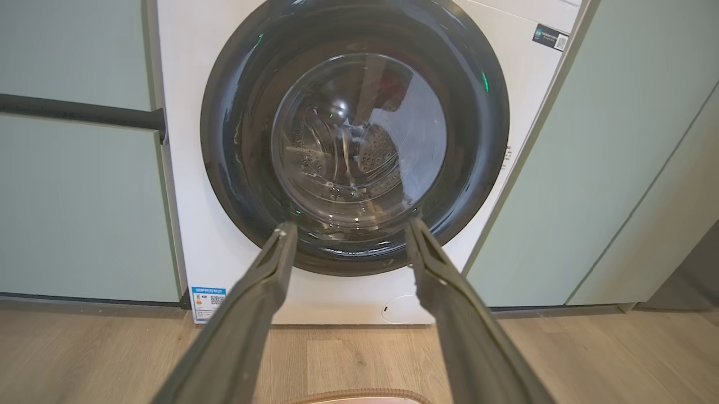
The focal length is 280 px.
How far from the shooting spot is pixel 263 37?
34.3 cm

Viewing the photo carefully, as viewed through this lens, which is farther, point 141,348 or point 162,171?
point 141,348

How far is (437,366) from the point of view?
26.48 inches

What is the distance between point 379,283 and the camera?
63.1cm

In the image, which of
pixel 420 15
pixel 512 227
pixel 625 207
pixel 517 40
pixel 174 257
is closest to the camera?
pixel 420 15

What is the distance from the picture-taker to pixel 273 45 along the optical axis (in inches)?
13.84

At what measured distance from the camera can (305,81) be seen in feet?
1.342

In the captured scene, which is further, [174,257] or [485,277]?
[485,277]

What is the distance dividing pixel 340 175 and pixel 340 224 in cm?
9.5

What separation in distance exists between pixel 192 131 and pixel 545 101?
60.8 cm

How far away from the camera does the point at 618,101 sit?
20.80 inches

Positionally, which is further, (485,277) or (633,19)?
(485,277)

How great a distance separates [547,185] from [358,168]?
0.429 m

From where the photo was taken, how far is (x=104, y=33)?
0.342 metres

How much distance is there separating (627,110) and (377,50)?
55.3 cm

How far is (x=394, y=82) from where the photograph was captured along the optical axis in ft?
1.417

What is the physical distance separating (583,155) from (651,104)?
0.572 feet

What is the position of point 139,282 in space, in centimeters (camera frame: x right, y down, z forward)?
(-45.2, 18.2, 55.2)

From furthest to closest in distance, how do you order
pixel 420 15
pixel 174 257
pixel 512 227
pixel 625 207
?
1. pixel 625 207
2. pixel 512 227
3. pixel 174 257
4. pixel 420 15

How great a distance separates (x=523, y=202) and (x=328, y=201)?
437mm

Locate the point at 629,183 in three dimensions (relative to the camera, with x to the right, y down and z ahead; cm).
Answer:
(67.7, -2.8, 65.7)

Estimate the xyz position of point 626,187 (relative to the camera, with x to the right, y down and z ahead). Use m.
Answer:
(0.671, -0.019, 0.662)

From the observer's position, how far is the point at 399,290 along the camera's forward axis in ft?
2.155
